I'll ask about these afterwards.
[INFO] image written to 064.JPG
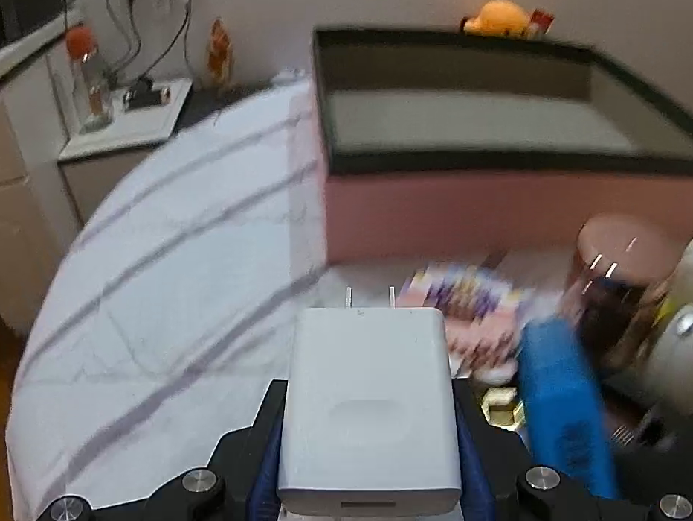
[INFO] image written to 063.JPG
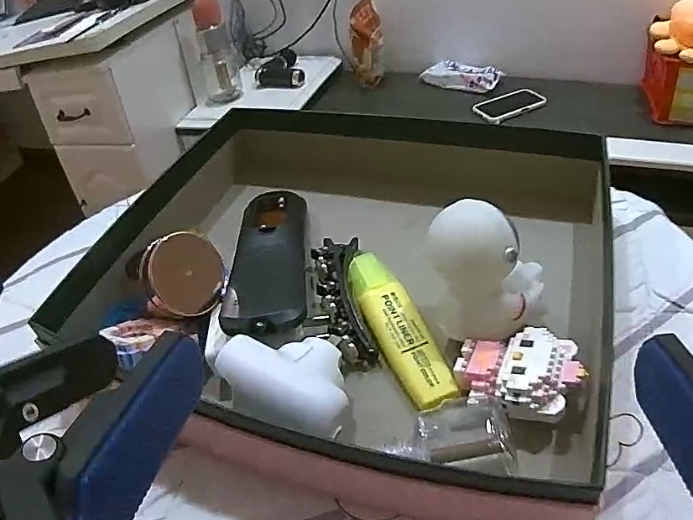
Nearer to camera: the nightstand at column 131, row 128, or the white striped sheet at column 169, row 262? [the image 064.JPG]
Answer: The white striped sheet.
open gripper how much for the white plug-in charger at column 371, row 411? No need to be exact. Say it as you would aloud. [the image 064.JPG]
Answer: Four centimetres.
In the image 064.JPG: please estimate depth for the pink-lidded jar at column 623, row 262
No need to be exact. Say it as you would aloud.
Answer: Sixteen centimetres.
